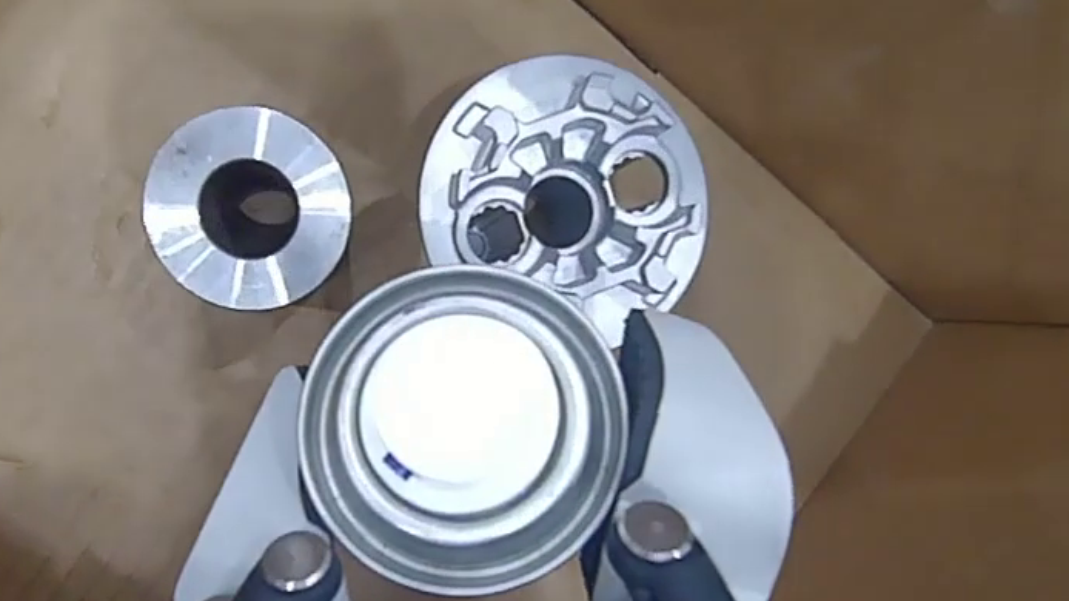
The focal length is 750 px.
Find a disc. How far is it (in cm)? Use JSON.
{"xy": [490, 156], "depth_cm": 17.2}
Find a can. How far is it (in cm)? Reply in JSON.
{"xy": [458, 424], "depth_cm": 10.1}
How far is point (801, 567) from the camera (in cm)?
20.8
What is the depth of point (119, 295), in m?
0.187
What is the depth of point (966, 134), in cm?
14.6
